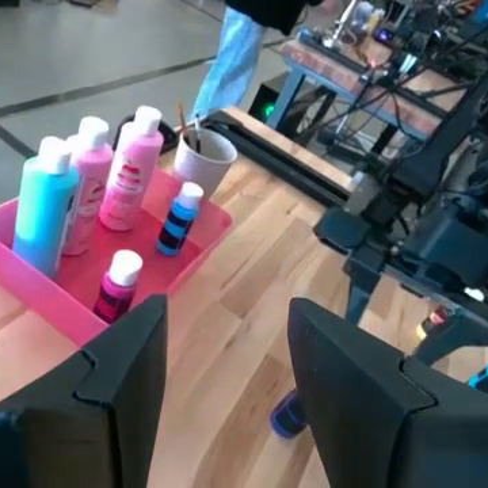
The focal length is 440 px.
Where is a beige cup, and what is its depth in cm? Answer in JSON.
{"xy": [201, 167], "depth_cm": 58.3}
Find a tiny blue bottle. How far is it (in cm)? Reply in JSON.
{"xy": [185, 204], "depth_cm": 52.3}
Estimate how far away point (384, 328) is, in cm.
61.9
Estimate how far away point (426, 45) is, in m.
1.64
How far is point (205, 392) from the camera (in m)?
0.45
